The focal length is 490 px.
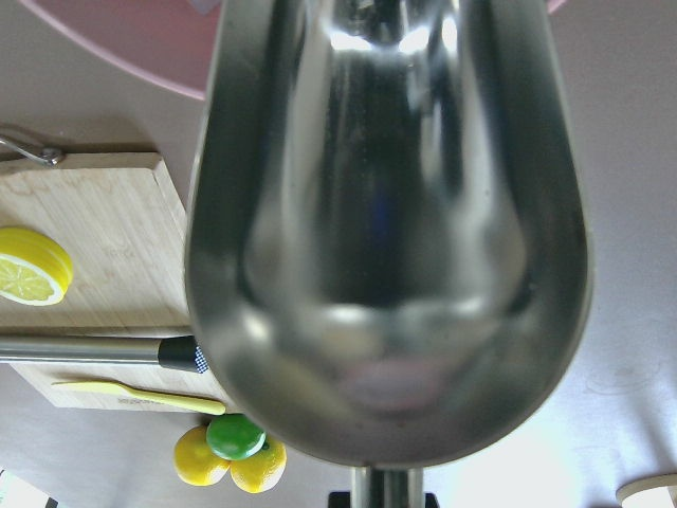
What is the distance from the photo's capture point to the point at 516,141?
13.9cm

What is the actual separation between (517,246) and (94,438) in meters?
0.692

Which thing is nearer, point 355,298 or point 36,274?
point 355,298

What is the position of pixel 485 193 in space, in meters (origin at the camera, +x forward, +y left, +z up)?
(0.138, -0.041, 0.017)

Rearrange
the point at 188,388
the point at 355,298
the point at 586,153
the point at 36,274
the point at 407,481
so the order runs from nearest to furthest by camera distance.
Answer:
1. the point at 407,481
2. the point at 355,298
3. the point at 586,153
4. the point at 36,274
5. the point at 188,388

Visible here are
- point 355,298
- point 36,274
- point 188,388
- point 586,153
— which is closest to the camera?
point 355,298

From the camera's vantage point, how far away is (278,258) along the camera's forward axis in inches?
5.34

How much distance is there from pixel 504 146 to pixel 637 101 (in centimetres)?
15.9

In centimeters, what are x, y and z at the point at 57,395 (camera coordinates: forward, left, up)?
(51.5, 29.8, -15.1)

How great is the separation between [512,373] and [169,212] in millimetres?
242

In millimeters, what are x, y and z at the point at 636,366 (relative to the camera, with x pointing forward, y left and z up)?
(430, -261, -101)

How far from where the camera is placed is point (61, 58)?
254 millimetres

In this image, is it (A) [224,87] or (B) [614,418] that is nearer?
(A) [224,87]

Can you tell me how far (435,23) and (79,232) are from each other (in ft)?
0.910

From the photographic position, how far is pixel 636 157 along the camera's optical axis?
27.3 centimetres

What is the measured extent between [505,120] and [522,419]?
82 millimetres

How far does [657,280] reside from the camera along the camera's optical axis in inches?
13.63

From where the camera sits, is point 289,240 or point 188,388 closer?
point 289,240

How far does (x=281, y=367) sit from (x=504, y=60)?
0.105 m

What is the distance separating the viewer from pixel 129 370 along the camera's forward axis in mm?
467

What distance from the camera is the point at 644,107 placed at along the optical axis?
9.87 inches

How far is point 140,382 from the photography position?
483 millimetres

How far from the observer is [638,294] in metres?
0.358
